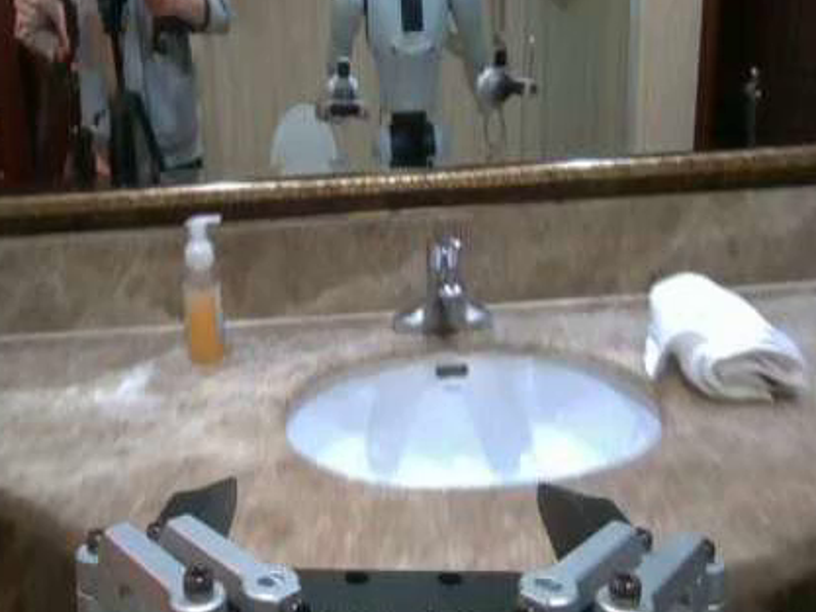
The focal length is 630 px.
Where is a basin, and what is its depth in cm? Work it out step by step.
Pixel: (476, 417)
Endpoints: (286, 420), (660, 420)
Apparent size = 660 - 286 = 374 px
Actual size: about 43.2 cm
Distance = focal length * actual size / apparent size = 630 * 43.2 / 374 = 72.8 cm
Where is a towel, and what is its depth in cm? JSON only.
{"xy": [721, 337], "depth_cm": 71.3}
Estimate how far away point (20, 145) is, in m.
2.060
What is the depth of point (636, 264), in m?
1.002
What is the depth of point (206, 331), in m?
0.876
